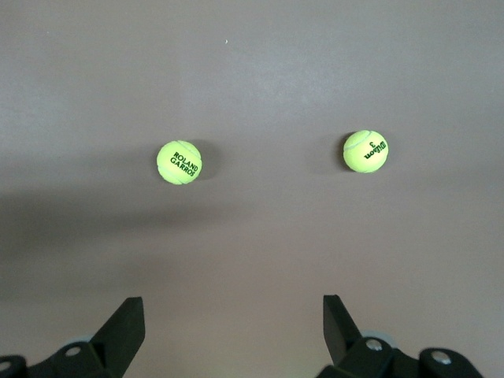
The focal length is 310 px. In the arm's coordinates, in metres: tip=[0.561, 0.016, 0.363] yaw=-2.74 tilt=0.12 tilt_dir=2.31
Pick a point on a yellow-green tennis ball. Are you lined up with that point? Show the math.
Yellow-green tennis ball: pixel (366, 149)
Spot straight below the gripper: (236, 175)
Error right in the image ~ 0.200 m
Error up in the image ~ 0.048 m
Image right, in the arm's axes = (cos(yaw), sin(yaw)) = (cos(-2.74), sin(-2.74)) = (-0.920, -0.391)
Image up, in the arm's axes = (-sin(yaw), cos(yaw)) = (0.391, -0.920)
Move = error right * image right + error up * image up = 0.200 * (-0.920, -0.391) + 0.048 * (0.391, -0.920) = (-0.165, -0.122) m
Target = tip + move = (0.561, 0.016) + (-0.165, -0.122) = (0.396, -0.106) m
Length of the move = sqrt((-0.165)**2 + (-0.122)**2) = 0.205 m
Lined up (within 0.02 m)? 0.205 >= 0.02, so no
